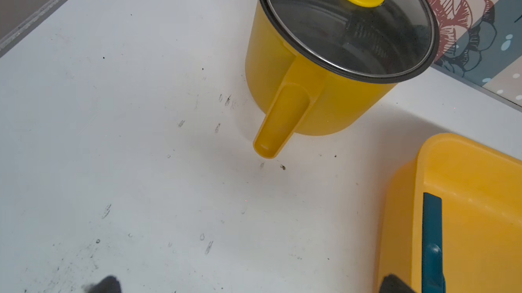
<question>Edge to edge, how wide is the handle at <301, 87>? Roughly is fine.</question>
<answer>About 0.03 m</answer>
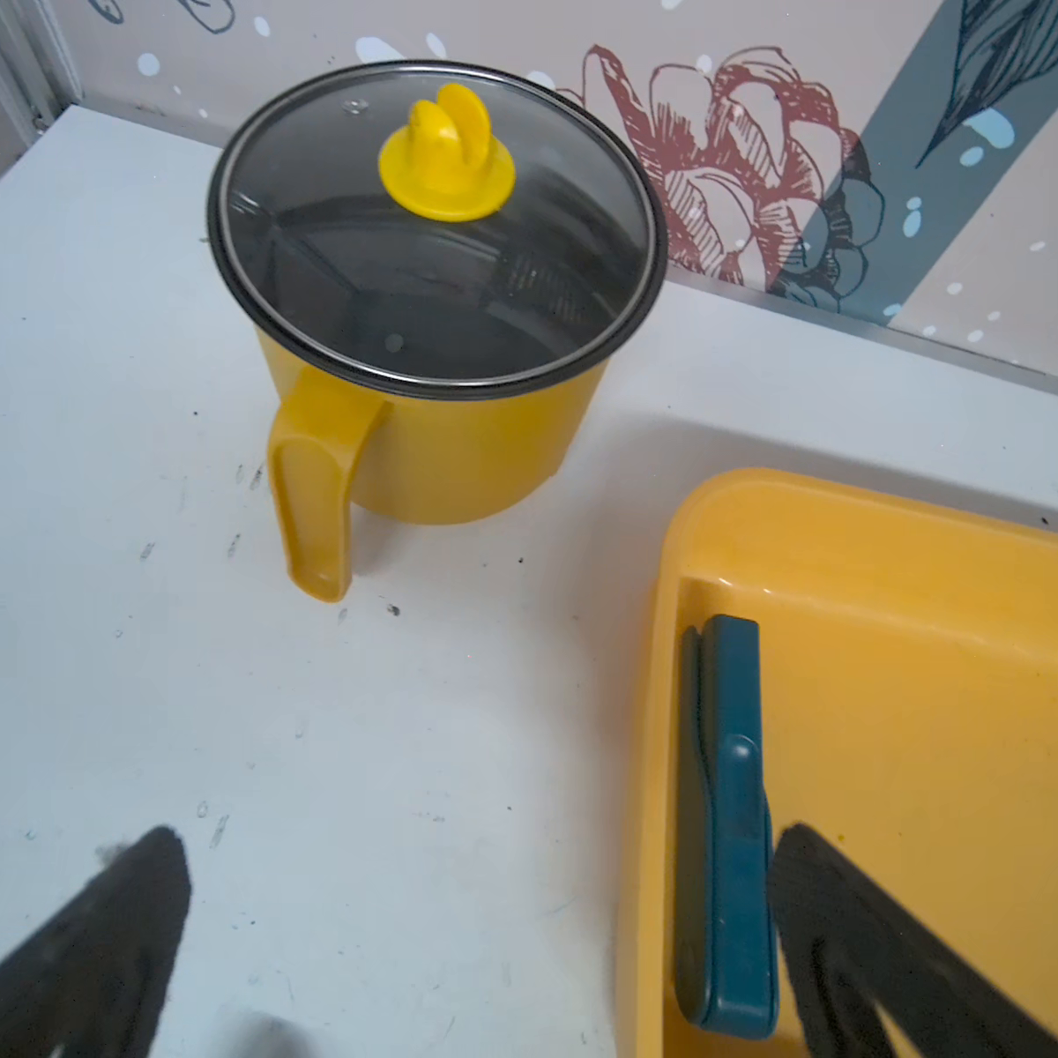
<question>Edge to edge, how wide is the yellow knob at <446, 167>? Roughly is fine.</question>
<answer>About 0.04 m</answer>
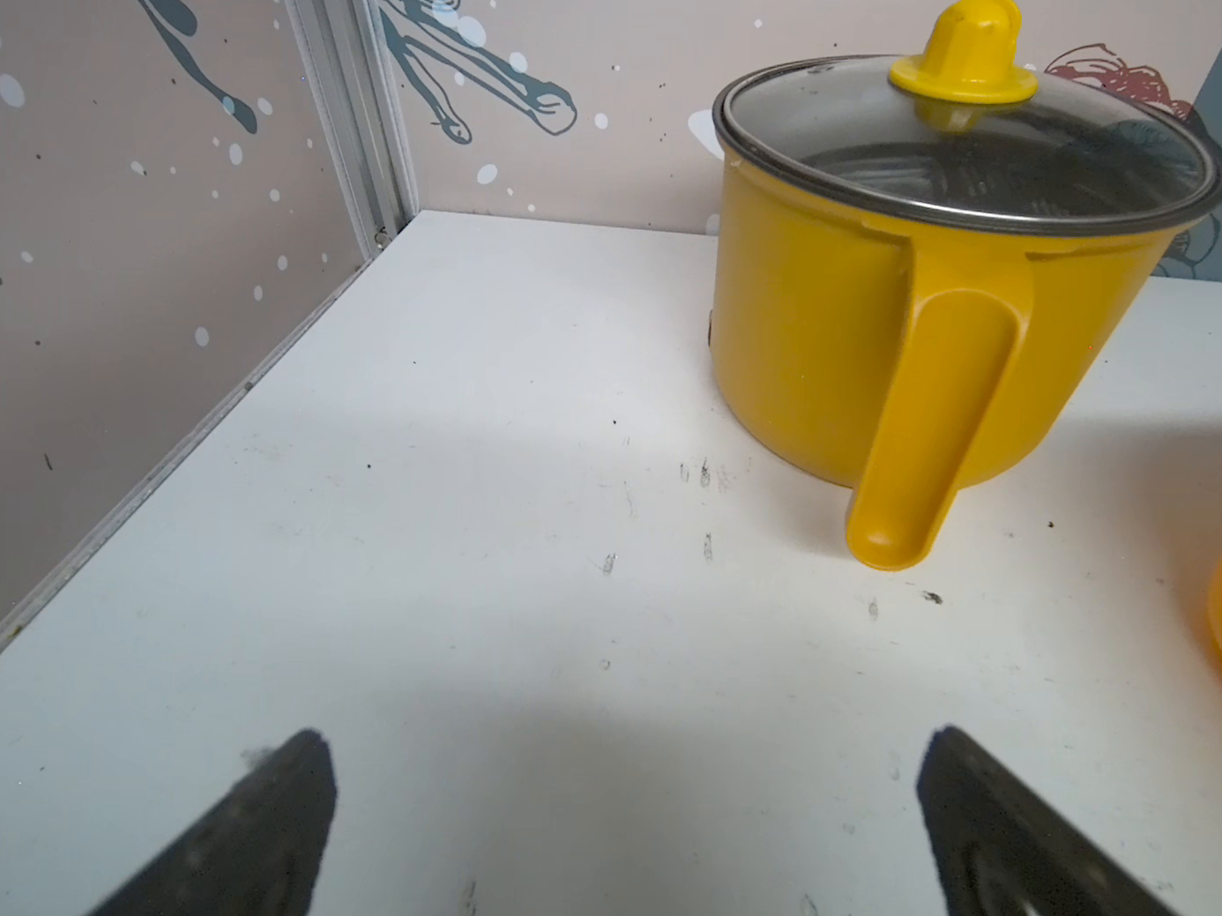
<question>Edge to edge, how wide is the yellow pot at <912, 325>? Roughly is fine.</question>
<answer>About 0.16 m</answer>
